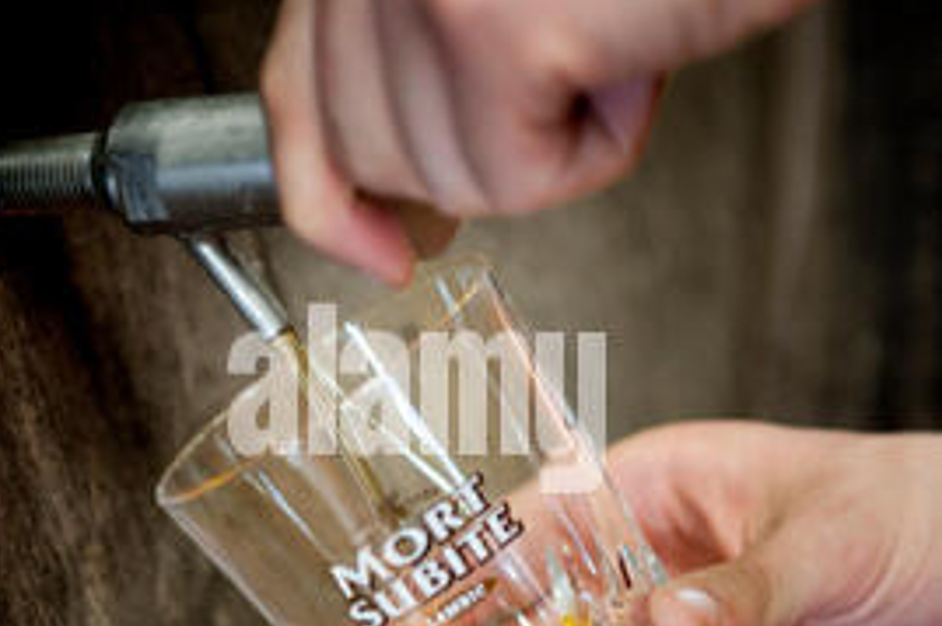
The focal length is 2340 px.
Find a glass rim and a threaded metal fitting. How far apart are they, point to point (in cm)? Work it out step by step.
Glass rim: pixel (320, 340), depth ≈ 42.7 cm
Threaded metal fitting: pixel (43, 176), depth ≈ 42.2 cm
Difference across the image ≈ 5.8 cm
Depth difference = 42.7 - 42.2 = 0.5 cm
Distance = √(difference across the image² + depth difference²) = √(5.8² + 0.5²) = 5.8 cm
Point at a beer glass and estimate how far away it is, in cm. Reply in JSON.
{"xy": [488, 606], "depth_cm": 44.1}
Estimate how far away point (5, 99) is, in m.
0.457
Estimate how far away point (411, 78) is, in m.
0.366
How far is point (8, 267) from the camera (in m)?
0.458
